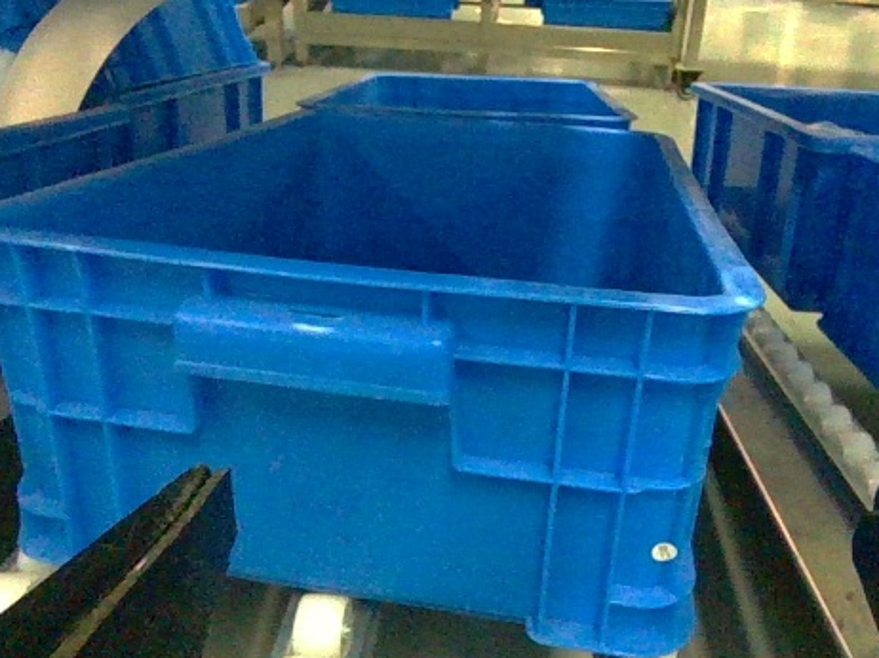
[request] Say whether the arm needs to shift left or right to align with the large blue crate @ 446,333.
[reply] left
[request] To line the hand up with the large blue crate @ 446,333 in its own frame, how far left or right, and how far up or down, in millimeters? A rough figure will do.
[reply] left: 22, down: 83
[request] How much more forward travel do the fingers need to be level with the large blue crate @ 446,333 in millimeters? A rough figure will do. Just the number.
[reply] 159
